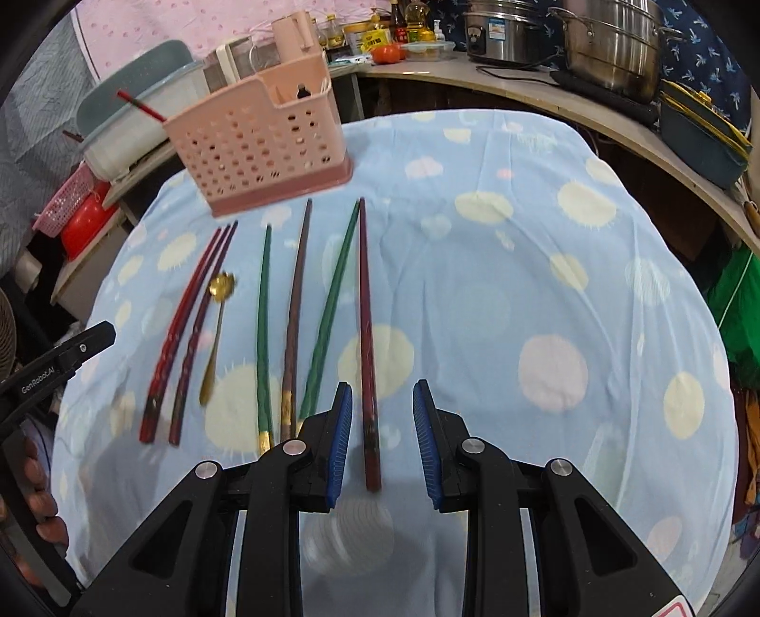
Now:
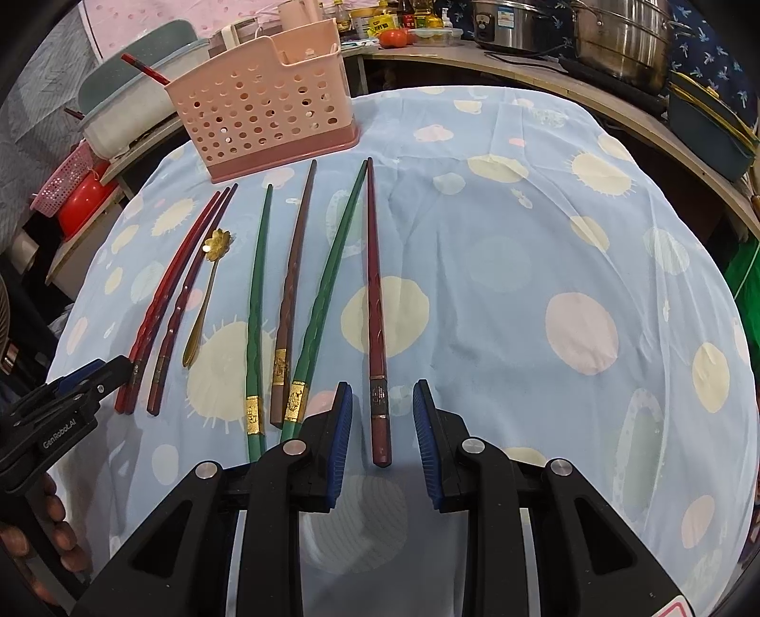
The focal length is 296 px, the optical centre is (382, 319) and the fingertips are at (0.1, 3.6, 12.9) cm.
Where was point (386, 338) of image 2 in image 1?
[376, 383]
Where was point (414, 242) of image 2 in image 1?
[403, 291]
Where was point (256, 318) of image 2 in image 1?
[263, 363]
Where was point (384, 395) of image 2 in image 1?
[374, 433]
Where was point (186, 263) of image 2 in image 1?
[194, 303]
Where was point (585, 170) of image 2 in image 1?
[571, 202]
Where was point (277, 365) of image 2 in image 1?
[284, 406]
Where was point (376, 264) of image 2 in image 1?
[368, 312]
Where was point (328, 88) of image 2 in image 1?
[320, 127]
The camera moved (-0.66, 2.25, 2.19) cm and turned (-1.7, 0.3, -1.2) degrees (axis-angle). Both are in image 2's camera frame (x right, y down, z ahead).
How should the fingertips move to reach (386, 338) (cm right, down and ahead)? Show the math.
In image 1: (376, 383)
Lens distortion: small
With the camera's turn undone = (376, 383) rotated by (1.7, -0.3, 1.2) degrees = (373, 374)
Shift in y = 374 − 338 = 36 px
Pixels from centre = 374 − 319 = 55 px
Depth = (focal length × move down − pixels from centre × move ahead) ÷ shift = (296 × 2.25 − 55 × 2.19) ÷ 36 = (666 − 120.45) ÷ 36 = 545.55 ÷ 36 = 15.2 cm
Right of the camera = (x − centre x) × depth ÷ focal length = (386 − 382) × 15.2 ÷ 296 = 0.2 cm
Down from the camera = (y − centre y) × depth ÷ focal length = (338 − 319) × 15.2 ÷ 296 = 1.0 cm
Offset = (right, down, depth) − fingertips = (0.2, 1.0, 15.2) − (0.1, 3.6, 12.9) = (0.1, -2.6, 2.3) cm
If I closed now, would that point be between the fingertips? no
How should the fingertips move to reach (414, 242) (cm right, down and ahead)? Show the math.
In image 1: (403, 291)
Lens distortion: small
With the camera's turn undone = (403, 291) rotated by (1.7, -0.3, 1.2) degrees = (402, 283)
Shift in y = 283 − 242 = 41 px
Pixels from centre = 283 − 319 = -36 px
Depth = (focal length × move down − pixels from centre × move ahead) ÷ shift = (296 × 2.25 − (-36) × 2.19) ÷ 41 = (666 − (-78.84)) ÷ 41 = 744.84 ÷ 41 = 18.2 cm
Right of the camera ≈ 2.1 cm
Down from the camera ≈ -4.9 cm
Offset = (right, down, depth) − fingertips = (2.1, -4.9, 18.2) − (0.1, 3.6, 12.9) = (2.0, -8.5, 5.3) cm
If I closed now, would that point be between the fingertips? no
